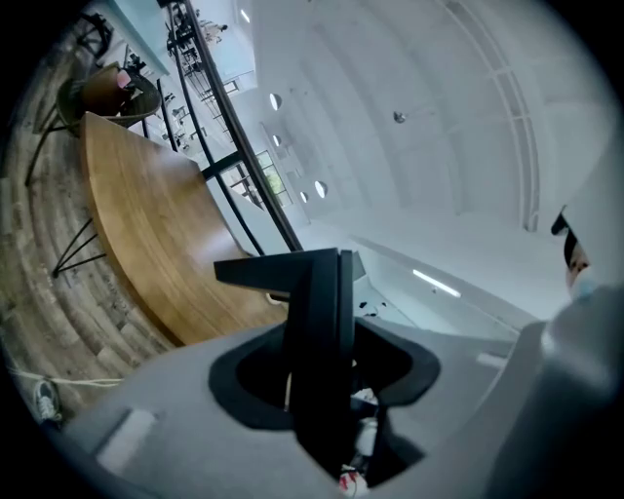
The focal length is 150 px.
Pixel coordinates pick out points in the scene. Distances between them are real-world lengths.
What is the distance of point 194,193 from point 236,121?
1.989ft

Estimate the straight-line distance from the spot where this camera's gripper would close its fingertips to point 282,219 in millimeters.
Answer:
933

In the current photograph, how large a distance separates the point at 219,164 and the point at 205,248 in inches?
23.39

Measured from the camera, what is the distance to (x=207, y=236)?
1.930ft

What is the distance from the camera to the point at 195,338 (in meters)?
0.294

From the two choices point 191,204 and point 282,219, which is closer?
point 191,204

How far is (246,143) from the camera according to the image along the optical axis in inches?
31.48

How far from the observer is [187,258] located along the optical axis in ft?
1.332

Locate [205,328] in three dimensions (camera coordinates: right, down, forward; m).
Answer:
(-0.327, 0.239, 0.345)

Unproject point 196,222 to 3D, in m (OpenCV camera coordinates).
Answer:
(-0.517, -0.113, 0.534)

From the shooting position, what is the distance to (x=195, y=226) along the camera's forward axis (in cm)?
51.8

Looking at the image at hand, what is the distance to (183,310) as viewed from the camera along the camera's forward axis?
0.302 meters

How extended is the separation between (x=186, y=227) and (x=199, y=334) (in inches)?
15.38

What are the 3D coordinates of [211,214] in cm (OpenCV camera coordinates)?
(-56.9, -18.5, 69.6)

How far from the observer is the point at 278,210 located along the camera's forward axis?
957 mm

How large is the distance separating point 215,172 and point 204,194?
195 mm

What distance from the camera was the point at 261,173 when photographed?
87.7cm

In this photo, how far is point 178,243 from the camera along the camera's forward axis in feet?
1.271

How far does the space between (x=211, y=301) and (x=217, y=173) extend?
810 mm

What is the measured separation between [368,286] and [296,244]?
466.5cm

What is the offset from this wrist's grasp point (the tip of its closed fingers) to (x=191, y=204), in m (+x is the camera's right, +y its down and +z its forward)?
(-0.567, -0.255, 0.425)
